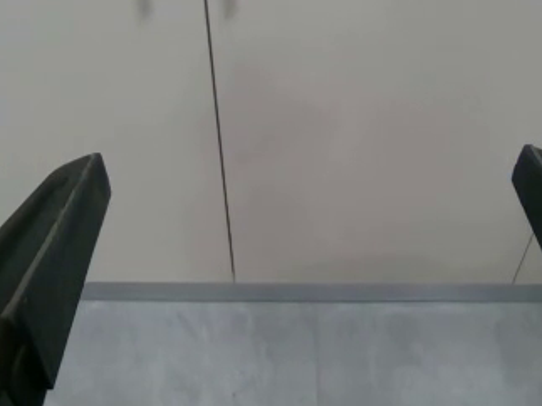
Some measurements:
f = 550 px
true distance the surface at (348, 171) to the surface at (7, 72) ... 37.6 centimeters
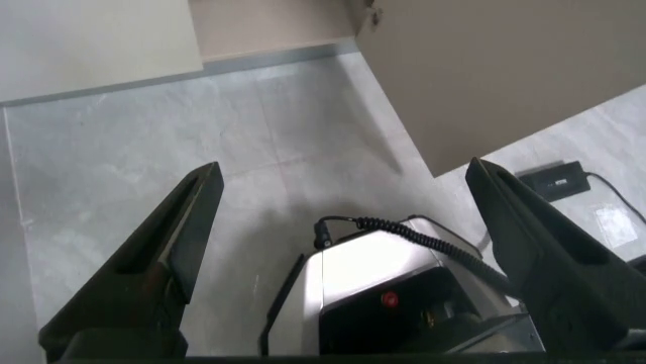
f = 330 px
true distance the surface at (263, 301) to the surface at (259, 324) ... 4.7 centimeters
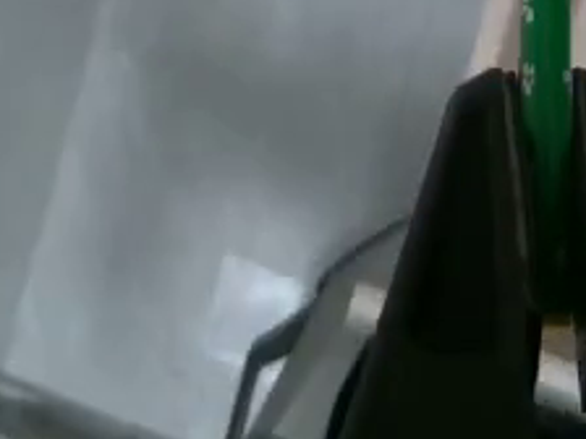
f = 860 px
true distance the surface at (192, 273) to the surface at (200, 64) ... 30.4 centimeters
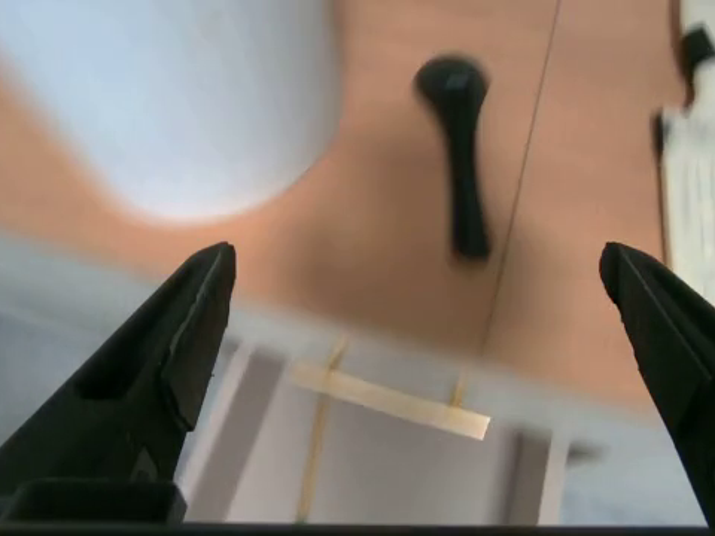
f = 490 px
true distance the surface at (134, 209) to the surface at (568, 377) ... 23.9 centimeters
